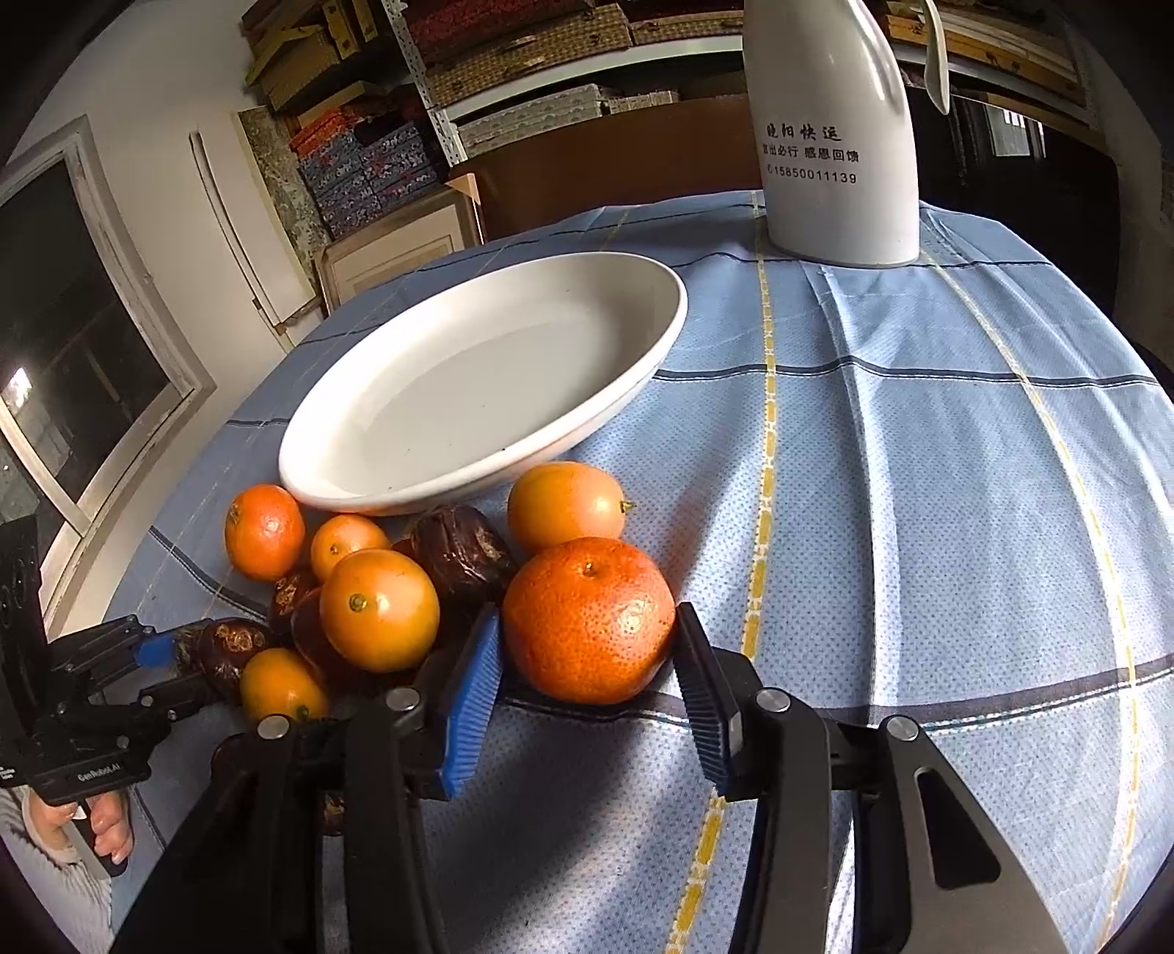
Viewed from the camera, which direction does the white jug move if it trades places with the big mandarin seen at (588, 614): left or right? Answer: left
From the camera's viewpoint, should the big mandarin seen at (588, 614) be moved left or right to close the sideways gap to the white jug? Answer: right
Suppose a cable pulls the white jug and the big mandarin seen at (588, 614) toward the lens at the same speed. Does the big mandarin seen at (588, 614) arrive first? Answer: yes
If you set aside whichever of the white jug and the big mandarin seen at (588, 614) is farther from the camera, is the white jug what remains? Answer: no
